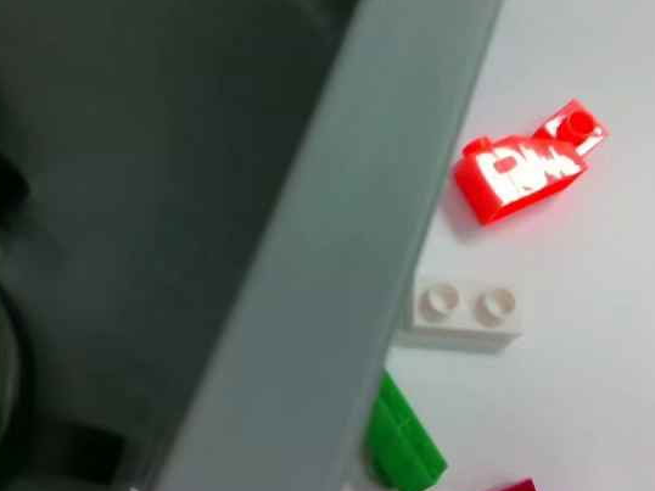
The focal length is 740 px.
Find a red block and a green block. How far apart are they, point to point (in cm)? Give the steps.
Red block: at (508, 174), depth ≈ 22.0 cm
Green block: at (410, 464), depth ≈ 18.7 cm
Gap in the image plane ≈ 8.2 cm
Depth gap = 22.0 - 18.7 = 3.3 cm
Total distance = √(gap in the image plane² + depth gap²) = √(8.2² + 3.3²) = 8.8 cm
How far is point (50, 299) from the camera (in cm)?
20.1
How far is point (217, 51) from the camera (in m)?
0.233
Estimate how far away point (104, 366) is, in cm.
19.6
